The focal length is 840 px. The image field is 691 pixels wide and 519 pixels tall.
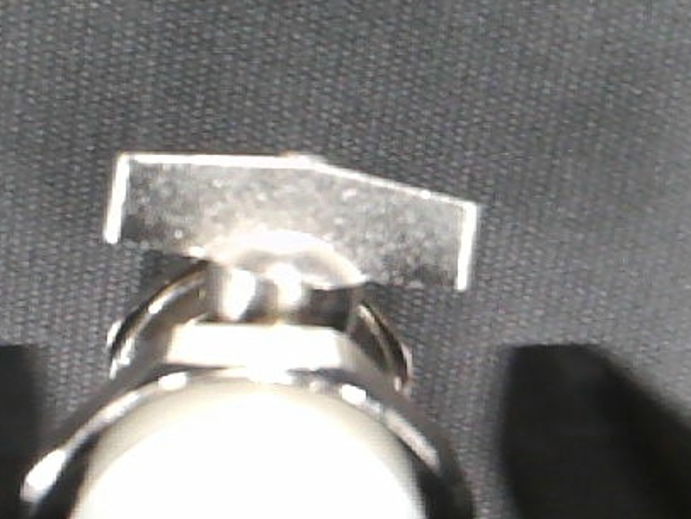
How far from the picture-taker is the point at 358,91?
16.8 cm

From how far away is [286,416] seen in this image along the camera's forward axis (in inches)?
3.72

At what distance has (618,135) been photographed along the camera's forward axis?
0.570ft

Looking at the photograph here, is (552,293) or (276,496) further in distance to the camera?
(552,293)

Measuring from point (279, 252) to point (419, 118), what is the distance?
0.240ft

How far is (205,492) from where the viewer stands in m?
0.087

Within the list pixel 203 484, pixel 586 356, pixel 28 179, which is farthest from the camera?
pixel 28 179

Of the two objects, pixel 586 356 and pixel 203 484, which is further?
pixel 586 356

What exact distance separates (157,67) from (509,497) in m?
0.105

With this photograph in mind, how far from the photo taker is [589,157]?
17.4cm

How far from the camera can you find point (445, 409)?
0.184 meters

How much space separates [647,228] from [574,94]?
32 mm

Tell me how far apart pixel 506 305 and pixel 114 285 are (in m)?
0.081

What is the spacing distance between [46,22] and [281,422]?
104 mm

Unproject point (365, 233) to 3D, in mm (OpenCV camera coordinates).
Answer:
(2, -3, 109)

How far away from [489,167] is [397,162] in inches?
0.73

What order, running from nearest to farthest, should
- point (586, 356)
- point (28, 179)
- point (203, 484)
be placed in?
point (203, 484), point (586, 356), point (28, 179)

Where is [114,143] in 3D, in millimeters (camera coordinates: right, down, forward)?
(-46, -23, 166)

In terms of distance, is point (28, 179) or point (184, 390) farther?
point (28, 179)

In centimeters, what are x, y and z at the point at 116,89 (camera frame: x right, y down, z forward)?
(-4.6, -3.4, 16.3)

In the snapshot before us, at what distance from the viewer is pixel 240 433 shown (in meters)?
0.092

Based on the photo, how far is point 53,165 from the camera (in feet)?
0.544

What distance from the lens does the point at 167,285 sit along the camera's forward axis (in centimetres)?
12.9
